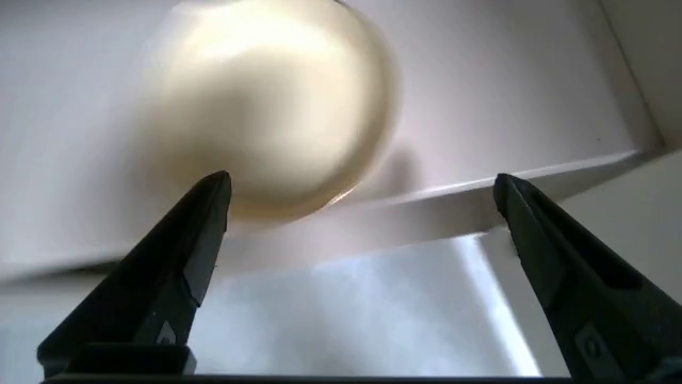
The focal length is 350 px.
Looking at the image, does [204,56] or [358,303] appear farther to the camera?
[358,303]

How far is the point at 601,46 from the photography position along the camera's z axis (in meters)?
0.217

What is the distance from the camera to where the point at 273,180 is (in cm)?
21.8

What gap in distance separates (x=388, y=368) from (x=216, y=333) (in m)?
0.298

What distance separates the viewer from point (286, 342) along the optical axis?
0.590 meters

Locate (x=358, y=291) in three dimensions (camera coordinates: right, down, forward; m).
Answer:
(0.035, 0.174, 0.597)

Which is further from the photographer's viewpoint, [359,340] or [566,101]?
[359,340]

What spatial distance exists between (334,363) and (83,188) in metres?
0.479

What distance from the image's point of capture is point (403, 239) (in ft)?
1.673

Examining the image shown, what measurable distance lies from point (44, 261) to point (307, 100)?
0.652 ft

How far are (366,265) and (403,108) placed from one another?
0.427 m

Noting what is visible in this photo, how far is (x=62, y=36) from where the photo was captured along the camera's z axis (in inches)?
9.42

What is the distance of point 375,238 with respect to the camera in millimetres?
514

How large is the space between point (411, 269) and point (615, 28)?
0.448 m

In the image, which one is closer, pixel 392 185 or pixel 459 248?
pixel 392 185

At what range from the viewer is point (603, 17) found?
8.66 inches

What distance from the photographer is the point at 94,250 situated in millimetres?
225

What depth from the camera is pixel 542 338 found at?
413 millimetres

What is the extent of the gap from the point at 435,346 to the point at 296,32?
524 millimetres

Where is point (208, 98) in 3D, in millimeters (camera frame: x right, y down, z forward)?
(-84, -59, 225)

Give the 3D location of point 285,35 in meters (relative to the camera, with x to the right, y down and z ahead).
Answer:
(-0.034, -0.099, 0.223)
